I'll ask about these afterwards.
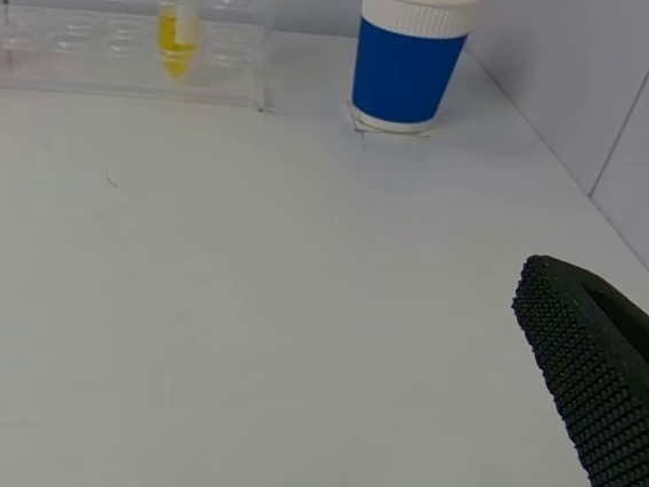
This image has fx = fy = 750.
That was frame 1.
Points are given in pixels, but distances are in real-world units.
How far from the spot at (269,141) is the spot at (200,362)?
219 mm
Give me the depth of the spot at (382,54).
508 mm
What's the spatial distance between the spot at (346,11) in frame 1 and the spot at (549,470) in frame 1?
507 mm
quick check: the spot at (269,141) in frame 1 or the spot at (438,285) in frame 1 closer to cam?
The spot at (438,285) in frame 1
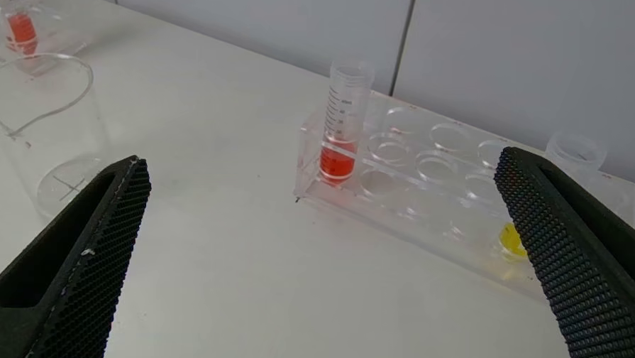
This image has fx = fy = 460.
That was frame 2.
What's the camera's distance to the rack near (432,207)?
391 mm
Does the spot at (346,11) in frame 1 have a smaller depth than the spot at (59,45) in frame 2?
No
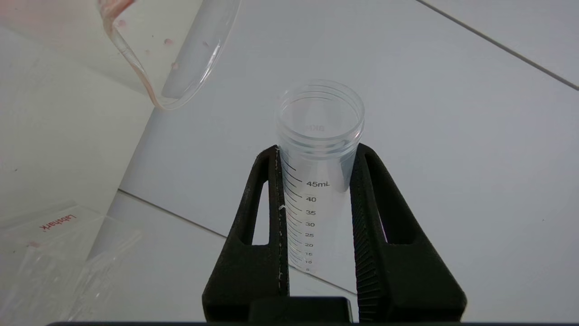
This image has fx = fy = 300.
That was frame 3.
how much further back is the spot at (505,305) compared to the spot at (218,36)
67 mm
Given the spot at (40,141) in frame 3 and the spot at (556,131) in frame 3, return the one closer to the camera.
The spot at (40,141) in frame 3
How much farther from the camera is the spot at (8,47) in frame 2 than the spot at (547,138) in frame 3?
68 mm
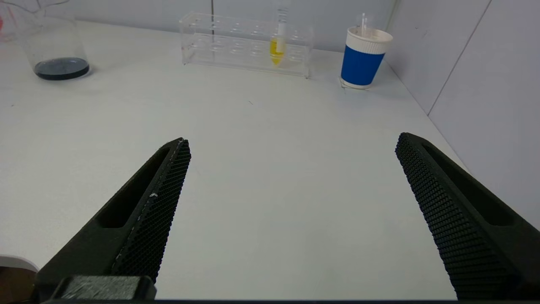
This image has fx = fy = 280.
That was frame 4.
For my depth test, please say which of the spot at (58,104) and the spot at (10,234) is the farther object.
The spot at (58,104)
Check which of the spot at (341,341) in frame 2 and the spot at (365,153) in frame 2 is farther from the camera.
The spot at (365,153) in frame 2
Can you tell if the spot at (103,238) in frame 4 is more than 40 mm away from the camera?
Yes
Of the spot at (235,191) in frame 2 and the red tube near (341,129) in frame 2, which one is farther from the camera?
The spot at (235,191) in frame 2
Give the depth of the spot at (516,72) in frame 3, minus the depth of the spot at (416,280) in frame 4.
175 mm
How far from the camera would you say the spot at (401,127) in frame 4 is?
415 mm
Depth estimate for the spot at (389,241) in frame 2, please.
371 mm
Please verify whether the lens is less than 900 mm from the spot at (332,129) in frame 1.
Yes
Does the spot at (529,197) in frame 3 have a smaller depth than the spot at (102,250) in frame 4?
No
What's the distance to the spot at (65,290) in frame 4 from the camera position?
59 mm
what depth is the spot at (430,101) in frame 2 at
498 mm
